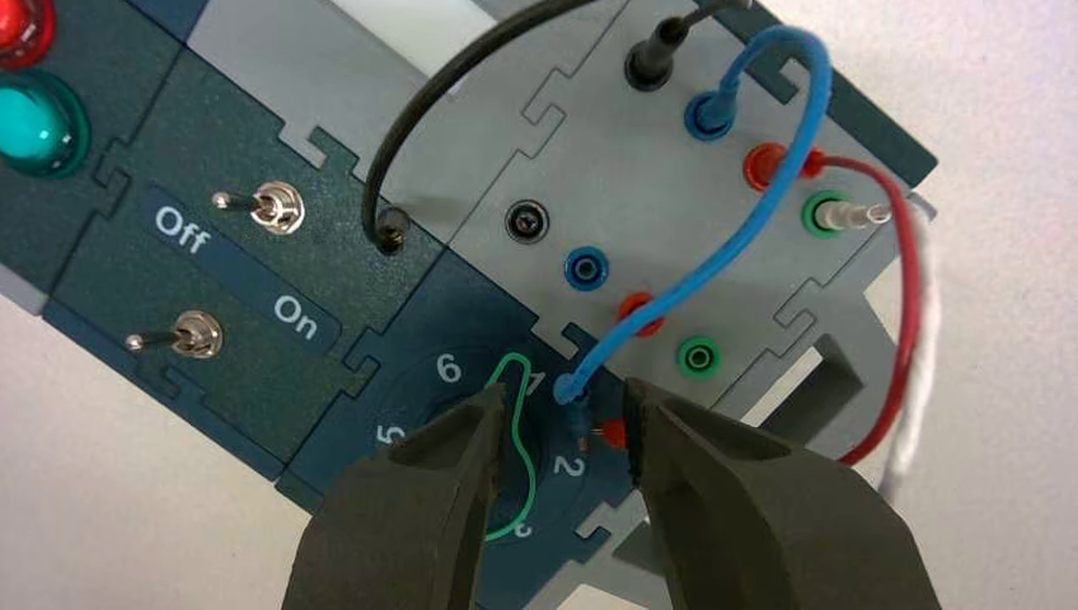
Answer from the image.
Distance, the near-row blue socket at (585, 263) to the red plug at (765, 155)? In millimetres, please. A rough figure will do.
61 mm.
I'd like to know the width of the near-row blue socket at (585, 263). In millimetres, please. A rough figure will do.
13 mm.
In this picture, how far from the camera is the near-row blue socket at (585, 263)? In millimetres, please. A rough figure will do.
168 mm.
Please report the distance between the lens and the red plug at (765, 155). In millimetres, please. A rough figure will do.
155 mm.
